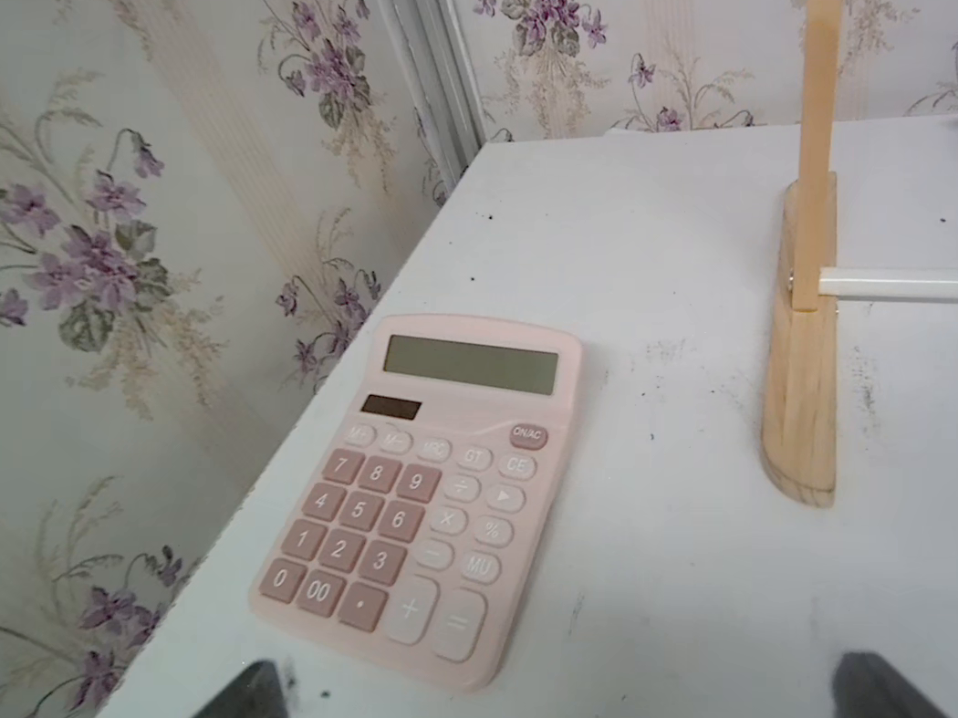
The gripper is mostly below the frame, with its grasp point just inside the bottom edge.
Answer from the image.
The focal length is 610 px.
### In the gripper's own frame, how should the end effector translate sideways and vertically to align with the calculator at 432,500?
left by 5.8 cm, down by 9.2 cm

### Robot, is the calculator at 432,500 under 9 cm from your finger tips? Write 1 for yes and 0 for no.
0

